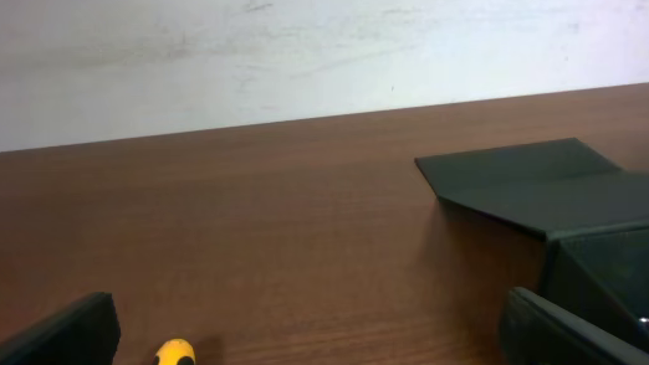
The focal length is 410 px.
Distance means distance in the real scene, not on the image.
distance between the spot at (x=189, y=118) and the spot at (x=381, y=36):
31.5 centimeters.
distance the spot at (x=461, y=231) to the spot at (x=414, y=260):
6.1 centimeters.
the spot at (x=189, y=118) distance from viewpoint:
61.7 centimeters.
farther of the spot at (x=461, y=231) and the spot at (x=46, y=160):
The spot at (x=46, y=160).
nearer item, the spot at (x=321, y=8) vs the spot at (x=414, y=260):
The spot at (x=414, y=260).
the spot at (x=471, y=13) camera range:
57.7 centimeters.
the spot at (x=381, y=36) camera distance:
58.1 centimeters.
